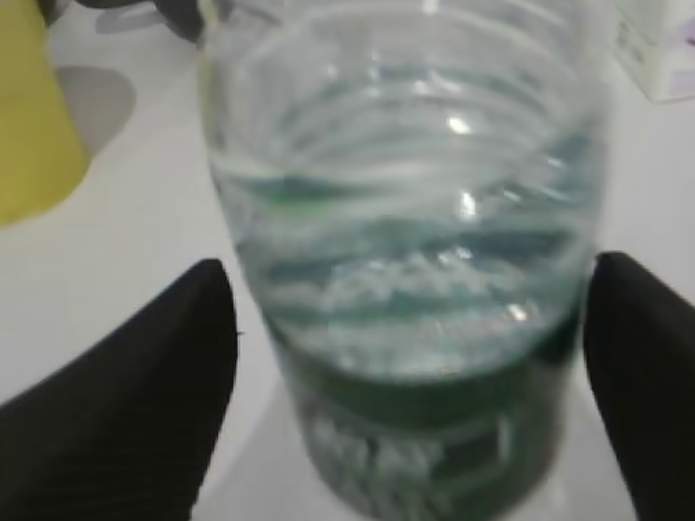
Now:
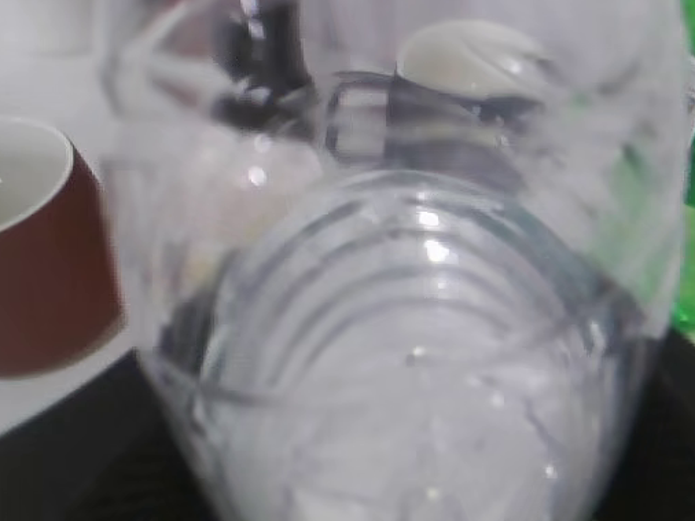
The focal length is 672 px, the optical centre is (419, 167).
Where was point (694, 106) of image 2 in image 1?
out of view
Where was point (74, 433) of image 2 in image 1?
on the gripper
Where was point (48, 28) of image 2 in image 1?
out of view
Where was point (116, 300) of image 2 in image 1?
out of view
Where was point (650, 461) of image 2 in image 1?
on the gripper
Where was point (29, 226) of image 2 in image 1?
out of view
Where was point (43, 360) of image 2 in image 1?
out of view
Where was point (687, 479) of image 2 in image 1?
on the gripper
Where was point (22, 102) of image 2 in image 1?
out of view
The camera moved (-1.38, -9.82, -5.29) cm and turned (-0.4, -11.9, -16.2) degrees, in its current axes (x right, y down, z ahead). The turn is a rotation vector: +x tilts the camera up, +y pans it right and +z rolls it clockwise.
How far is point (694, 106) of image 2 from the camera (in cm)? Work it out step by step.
Match in image 1: out of view, so can't triangulate
Estimated depth ≈ 24.2 cm
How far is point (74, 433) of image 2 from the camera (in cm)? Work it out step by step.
Match in image 1: it moves with the camera, so can't triangulate
Estimated depth ≈ 7.0 cm
